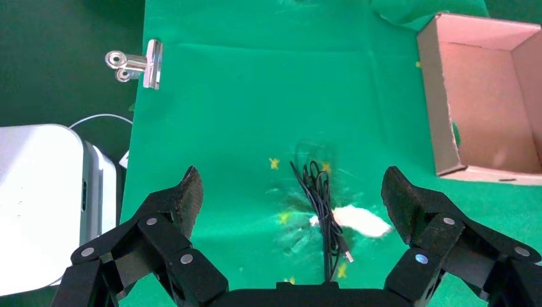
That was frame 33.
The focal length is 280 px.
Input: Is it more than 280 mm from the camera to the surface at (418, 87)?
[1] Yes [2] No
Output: [1]
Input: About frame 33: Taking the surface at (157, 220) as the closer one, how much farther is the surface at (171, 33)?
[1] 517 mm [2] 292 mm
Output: [2]
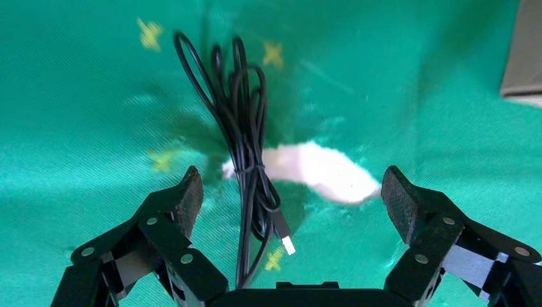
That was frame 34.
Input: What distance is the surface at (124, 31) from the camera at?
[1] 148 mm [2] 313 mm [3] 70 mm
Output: [1]
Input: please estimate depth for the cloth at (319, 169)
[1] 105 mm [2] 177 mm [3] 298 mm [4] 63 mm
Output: [2]
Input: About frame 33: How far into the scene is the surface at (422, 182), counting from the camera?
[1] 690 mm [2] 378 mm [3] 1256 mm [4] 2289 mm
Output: [2]
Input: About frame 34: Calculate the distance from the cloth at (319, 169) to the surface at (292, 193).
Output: 23 mm
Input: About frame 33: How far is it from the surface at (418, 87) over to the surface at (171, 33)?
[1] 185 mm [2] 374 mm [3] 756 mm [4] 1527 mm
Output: [2]
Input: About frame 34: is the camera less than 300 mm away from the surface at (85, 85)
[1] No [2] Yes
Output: [2]
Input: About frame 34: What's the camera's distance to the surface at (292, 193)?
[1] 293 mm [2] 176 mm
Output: [2]
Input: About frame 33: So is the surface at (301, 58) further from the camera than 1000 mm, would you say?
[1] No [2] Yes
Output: [1]
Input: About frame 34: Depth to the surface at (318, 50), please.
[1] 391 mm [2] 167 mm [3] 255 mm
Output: [2]
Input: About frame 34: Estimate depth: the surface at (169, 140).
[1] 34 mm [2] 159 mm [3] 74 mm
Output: [2]
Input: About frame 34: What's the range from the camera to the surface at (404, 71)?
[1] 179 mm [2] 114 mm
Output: [1]
